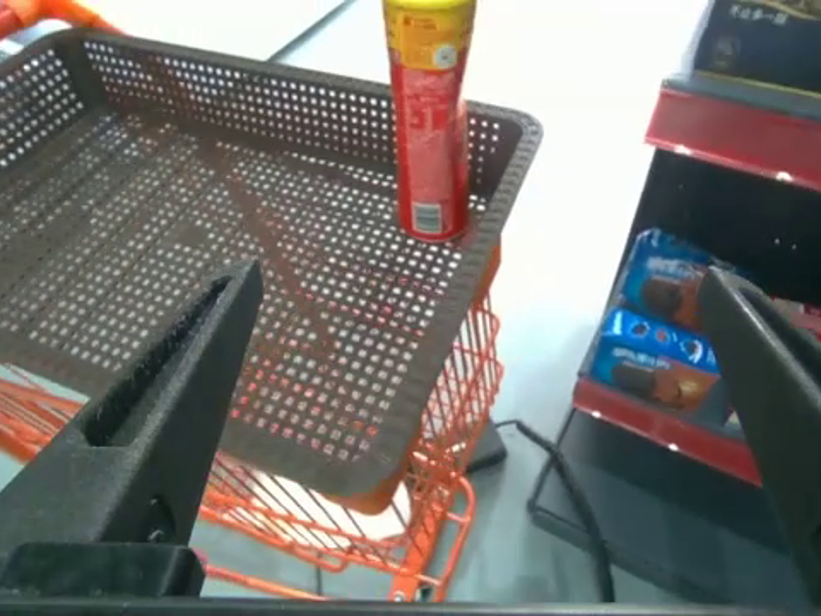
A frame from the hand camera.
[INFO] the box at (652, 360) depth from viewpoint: 649mm
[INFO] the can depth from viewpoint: 344mm
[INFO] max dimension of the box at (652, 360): 134mm
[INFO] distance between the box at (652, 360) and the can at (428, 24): 459mm
